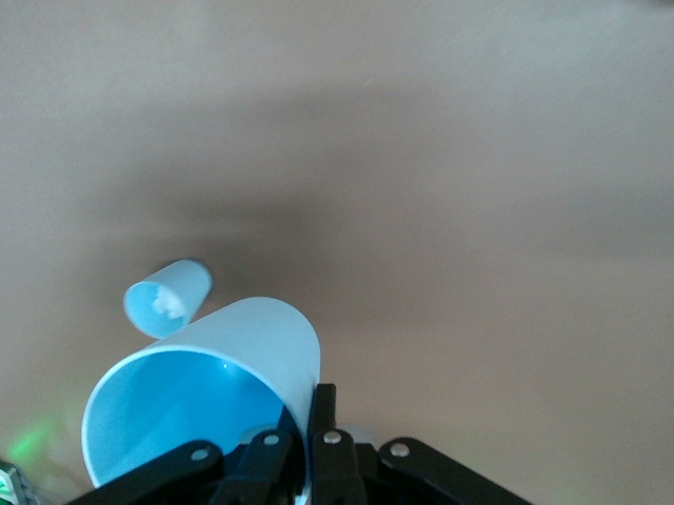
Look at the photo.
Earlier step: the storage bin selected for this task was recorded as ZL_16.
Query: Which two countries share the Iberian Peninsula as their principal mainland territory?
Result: Spain and Portugal
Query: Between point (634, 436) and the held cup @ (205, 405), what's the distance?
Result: Somewhere around 0.556 meters.
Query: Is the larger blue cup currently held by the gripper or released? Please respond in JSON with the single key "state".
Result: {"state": "held"}
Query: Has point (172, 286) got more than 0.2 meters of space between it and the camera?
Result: Yes.
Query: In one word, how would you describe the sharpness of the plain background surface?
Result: Blurry
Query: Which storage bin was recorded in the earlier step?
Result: The recorded storage bin was ZL_16.
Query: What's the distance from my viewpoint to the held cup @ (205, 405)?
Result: 0.197 meters from the camera.
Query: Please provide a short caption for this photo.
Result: Gripper holding a light blue cup
